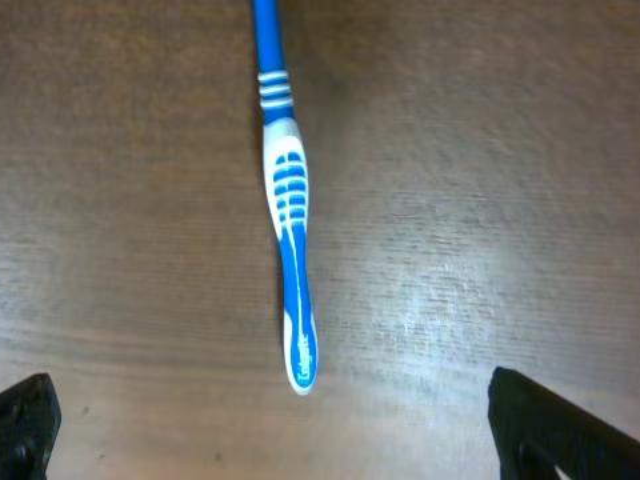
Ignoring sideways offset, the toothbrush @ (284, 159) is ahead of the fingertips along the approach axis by 2.1 inches.
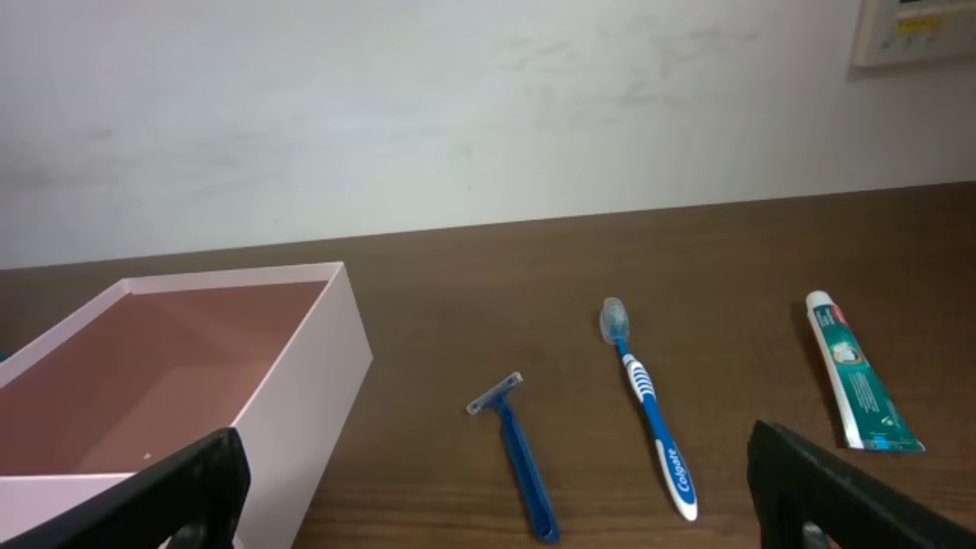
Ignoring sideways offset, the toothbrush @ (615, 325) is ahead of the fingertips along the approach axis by 10.3 inches.
